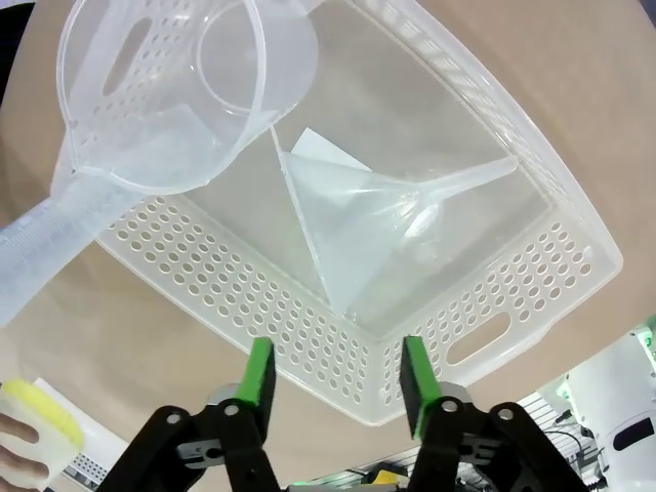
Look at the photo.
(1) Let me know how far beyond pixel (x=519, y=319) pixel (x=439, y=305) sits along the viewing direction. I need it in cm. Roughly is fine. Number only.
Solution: 8
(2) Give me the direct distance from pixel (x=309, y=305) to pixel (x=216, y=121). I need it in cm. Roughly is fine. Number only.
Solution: 16
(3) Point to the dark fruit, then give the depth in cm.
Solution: dark fruit not found
